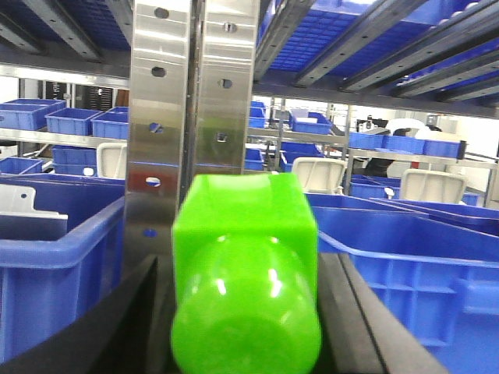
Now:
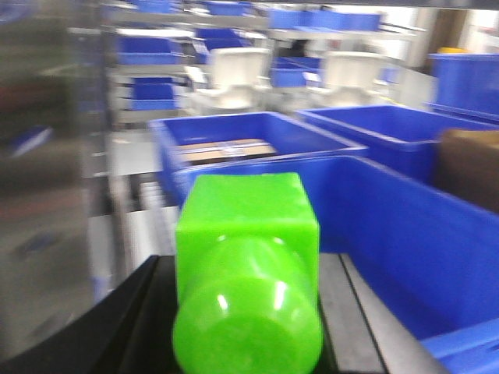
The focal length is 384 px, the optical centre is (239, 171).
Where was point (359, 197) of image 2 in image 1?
[423, 251]
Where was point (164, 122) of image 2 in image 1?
hidden
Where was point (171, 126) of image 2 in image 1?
hidden
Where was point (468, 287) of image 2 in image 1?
out of view
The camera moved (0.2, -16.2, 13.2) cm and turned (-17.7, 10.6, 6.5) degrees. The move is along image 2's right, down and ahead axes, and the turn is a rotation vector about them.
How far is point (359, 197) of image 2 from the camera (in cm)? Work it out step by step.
In image 1: (423, 251)
Lens distortion: small
Corrected for the turn = (423, 251) rotated by (17.7, -10.6, -6.5) degrees = (341, 114)
Shift in y = 114 - 197 = -83 px
Pixels from centre = 114 - 171 = -57 px
Depth = (focal length * move down - pixels from centre * move ahead) / shift = (384 * (-16.2) - (-57) * 13.2) / (-83) = (-6220.8 - (-752.4)) / (-83) = -5468.4 / (-83) = 65.9 cm
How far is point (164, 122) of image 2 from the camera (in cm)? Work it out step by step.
In image 1: hidden, so can't triangulate
Depth by eye: about 99.3 cm
